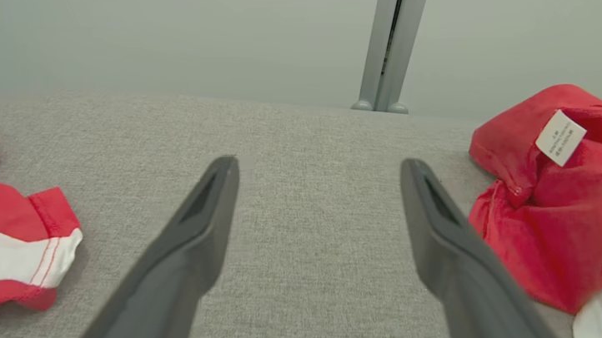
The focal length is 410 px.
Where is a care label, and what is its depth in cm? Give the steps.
Location: (560, 136)
Edges: (547, 155), (572, 121)
Span in the image = sqrt((572 - 547)^2 + (155 - 121)^2) = 42 px
Real span: about 2.4 cm
Depth = focal length * real span / span in the image = 410 * 2.4 / 42 = 23.4 cm
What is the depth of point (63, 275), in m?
0.22
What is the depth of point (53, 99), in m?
0.39
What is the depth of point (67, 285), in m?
0.21
